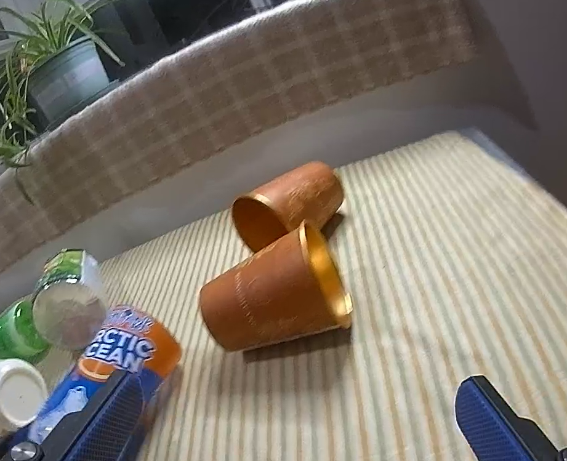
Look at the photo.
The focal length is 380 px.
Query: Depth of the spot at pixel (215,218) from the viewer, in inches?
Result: 18.0 in from the camera.
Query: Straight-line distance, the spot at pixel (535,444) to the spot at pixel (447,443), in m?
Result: I'd say 0.109 m.
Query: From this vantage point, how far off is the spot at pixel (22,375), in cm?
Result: 27.5 cm, roughly.
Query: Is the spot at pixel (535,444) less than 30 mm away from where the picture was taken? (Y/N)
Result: N.
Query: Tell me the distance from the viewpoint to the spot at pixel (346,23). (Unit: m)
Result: The spot at pixel (346,23) sits about 0.376 m away.
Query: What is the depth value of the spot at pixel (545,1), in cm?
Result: I'd estimate 33.9 cm.
